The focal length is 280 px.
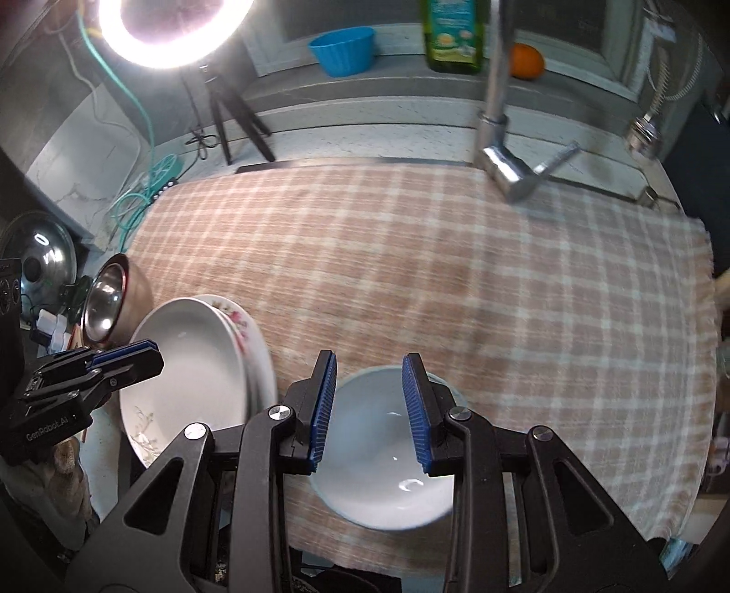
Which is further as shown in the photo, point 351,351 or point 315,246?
point 315,246

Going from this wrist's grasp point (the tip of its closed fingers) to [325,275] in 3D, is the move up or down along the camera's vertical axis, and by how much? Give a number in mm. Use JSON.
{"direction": "up", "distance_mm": 48}

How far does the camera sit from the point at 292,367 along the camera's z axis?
0.229m

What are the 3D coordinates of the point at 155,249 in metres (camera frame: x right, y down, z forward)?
(-0.327, -0.061, 0.346)

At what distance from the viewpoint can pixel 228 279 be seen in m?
0.284

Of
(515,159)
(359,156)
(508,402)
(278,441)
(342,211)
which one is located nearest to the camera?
(278,441)

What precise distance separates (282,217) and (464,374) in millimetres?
249

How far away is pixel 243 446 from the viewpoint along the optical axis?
0.197 feet

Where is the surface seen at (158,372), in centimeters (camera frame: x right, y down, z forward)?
(-14.0, 5.7, 14.6)

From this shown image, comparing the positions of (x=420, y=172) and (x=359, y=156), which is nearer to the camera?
(x=420, y=172)

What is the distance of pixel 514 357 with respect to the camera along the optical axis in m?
0.197

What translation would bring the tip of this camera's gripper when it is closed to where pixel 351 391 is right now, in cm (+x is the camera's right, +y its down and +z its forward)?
(-1.0, 2.7, 3.5)

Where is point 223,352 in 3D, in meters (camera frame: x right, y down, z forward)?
(-0.131, 0.059, 0.230)

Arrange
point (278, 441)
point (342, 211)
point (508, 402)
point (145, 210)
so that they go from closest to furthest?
1. point (278, 441)
2. point (508, 402)
3. point (342, 211)
4. point (145, 210)

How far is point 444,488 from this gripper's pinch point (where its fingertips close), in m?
0.096

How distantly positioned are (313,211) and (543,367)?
0.899ft

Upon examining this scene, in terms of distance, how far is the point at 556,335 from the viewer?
0.641 ft

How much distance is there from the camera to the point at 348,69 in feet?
1.112

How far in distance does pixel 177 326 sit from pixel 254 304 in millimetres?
87

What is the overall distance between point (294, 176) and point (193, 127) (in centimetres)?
38.5

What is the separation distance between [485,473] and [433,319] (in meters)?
0.175

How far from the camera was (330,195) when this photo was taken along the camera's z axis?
306 mm

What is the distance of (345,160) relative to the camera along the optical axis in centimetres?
37.3

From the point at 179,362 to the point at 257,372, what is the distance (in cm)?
11.5

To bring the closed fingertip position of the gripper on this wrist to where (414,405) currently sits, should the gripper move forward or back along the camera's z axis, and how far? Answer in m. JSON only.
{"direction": "back", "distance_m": 0.039}

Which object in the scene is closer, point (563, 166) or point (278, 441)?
point (278, 441)

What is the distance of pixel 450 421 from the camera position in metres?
0.075
